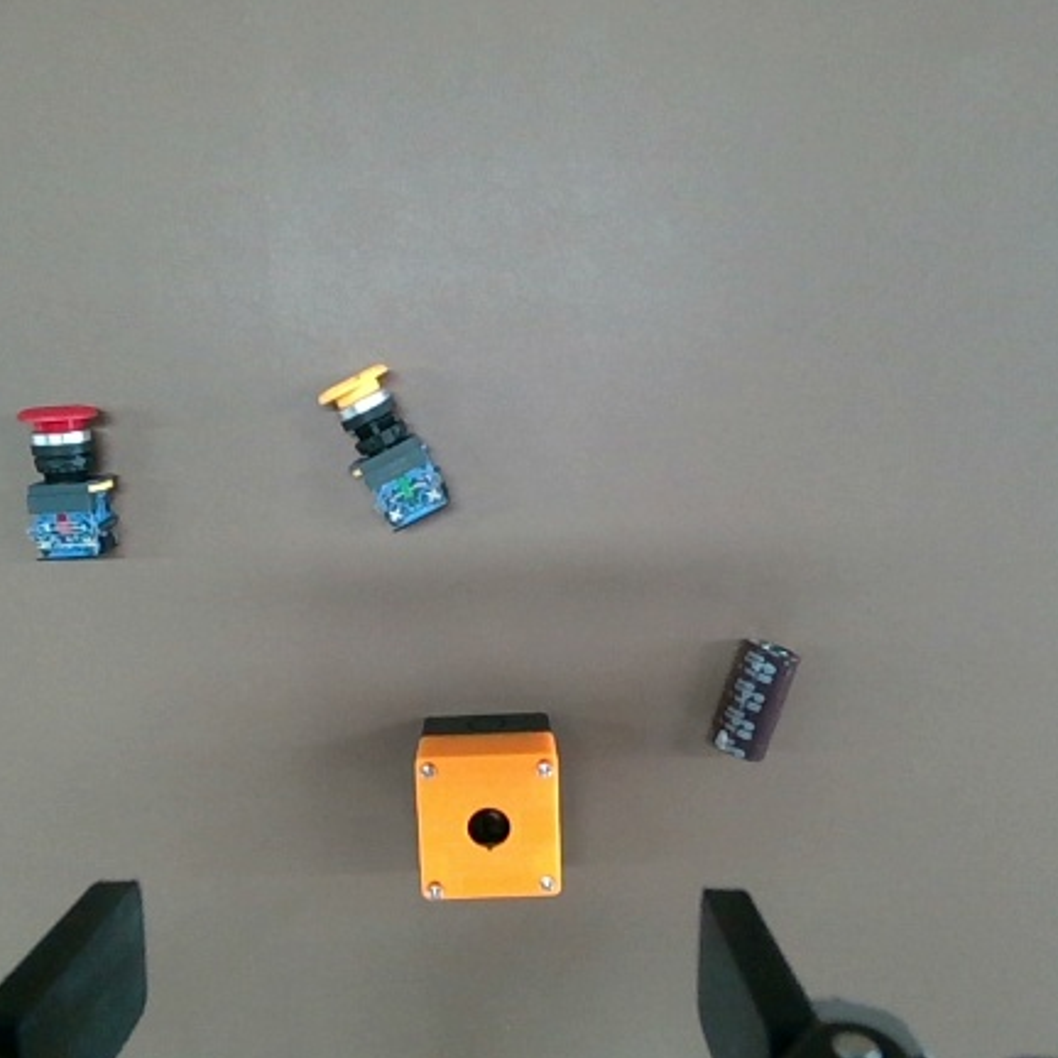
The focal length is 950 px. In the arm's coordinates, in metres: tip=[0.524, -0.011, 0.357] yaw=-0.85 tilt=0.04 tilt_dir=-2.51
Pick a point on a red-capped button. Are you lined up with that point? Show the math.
Red-capped button: at (55, 417)
Going straight down, the gripper lands at: (469, 577)
Offset right in the picture ~ -0.207 m
Offset up in the picture ~ 0.089 m
Picture right, in the arm's axes = (cos(yaw), sin(yaw)) = (cos(-0.85), sin(-0.85)) = (0.660, -0.751)
Picture up, in the arm's axes = (-sin(yaw), cos(yaw)) = (0.751, 0.660)
Move = offset right * picture right + offset up * picture up = -0.207 * (0.660, -0.751) + 0.089 * (0.751, 0.660) = (-0.070, 0.214) m
Target = tip + move = (0.524, -0.011) + (-0.070, 0.214) = (0.454, 0.203) m
Length of the move = sqrt((-0.070)**2 + 0.214**2) = 0.225 m
Lined up (within 0.02 m)? 0.225 >= 0.02, so no
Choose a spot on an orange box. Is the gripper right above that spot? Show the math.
Orange box: at (491, 843)
Going straight down, the gripper lands at: (469, 577)
Offset right in the picture ~ 0.010 m
Offset up in the picture ~ -0.129 m
Picture right, in the arm's axes = (cos(yaw), sin(yaw)) = (cos(-0.85), sin(-0.85)) = (0.660, -0.751)
Picture up, in the arm's axes = (-sin(yaw), cos(yaw)) = (0.751, 0.660)
Move = offset right * picture right + offset up * picture up = 0.010 * (0.660, -0.751) + (-0.129) * (0.751, 0.660) = (-0.090, -0.093) m
Target = tip + move = (0.524, -0.011) + (-0.090, -0.093) = (0.434, -0.104) m
Length of the move = sqrt((-0.090)**2 + (-0.093)**2) = 0.129 m
Lined up (within 0.02 m)? 0.129 >= 0.02, so no
